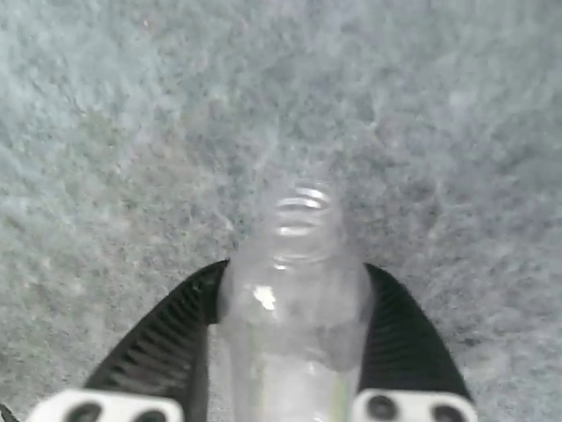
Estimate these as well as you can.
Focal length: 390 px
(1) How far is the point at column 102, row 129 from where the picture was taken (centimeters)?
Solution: 11.8 centimeters
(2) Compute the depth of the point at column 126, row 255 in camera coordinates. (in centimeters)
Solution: 13.7 centimeters
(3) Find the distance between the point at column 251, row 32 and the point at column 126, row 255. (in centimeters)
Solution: 8.5 centimeters
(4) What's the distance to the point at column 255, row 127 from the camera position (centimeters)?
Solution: 11.1 centimeters
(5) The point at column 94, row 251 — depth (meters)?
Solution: 0.139 meters
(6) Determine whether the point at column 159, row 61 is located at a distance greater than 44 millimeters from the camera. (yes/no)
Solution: yes
